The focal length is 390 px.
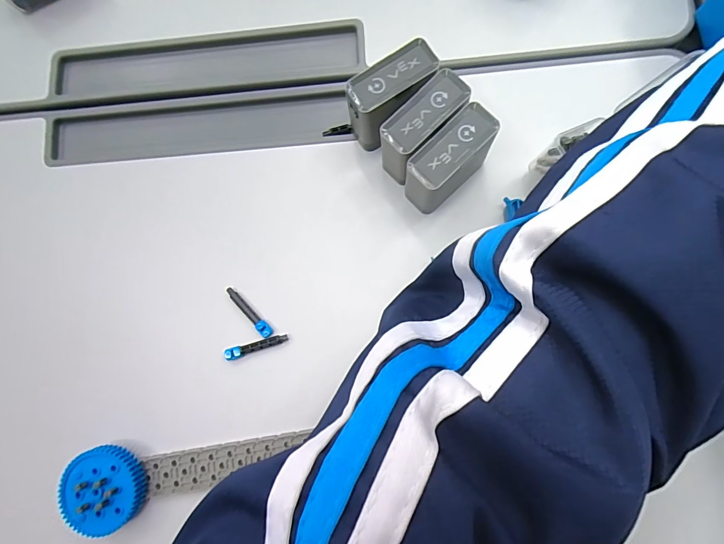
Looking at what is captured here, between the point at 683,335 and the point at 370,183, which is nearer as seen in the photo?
the point at 683,335

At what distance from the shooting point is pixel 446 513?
0.079 meters

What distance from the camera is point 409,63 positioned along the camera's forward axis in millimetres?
226

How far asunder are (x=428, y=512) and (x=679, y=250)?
96 mm

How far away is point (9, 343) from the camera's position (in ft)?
0.928

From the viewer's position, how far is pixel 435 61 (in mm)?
225

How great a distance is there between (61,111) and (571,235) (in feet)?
1.170

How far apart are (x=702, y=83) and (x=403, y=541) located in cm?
19.1

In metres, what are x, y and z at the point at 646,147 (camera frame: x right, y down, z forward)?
(0.094, -0.041, 0.128)

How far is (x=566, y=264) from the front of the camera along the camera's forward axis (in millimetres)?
116

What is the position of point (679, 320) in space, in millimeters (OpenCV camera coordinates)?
(86, 13, 106)

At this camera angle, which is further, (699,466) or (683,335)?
(699,466)

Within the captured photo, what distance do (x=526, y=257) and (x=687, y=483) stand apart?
226mm

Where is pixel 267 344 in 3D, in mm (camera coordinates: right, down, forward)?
(-63, 48, 259)

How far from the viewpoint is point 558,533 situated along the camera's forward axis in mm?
99

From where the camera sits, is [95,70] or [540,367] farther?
[95,70]

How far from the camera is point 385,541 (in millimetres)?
77

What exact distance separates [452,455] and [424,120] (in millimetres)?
184

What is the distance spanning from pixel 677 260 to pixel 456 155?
5.23 inches

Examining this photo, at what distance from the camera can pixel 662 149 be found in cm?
12.6

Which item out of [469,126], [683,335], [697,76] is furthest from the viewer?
[469,126]

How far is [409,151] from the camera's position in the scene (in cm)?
22.0

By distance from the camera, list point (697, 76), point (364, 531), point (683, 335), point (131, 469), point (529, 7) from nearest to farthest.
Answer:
point (364, 531), point (683, 335), point (697, 76), point (131, 469), point (529, 7)
